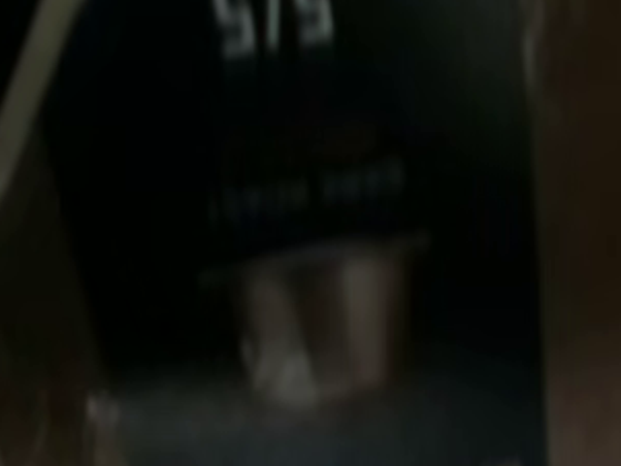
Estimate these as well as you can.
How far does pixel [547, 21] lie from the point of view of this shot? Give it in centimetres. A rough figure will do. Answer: 9cm
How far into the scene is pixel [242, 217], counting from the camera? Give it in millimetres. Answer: 97mm
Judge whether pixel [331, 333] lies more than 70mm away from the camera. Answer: Yes
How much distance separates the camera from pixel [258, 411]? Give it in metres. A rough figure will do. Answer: 0.11m
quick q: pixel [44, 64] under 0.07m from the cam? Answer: No
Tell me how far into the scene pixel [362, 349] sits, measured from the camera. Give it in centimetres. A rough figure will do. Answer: 10cm
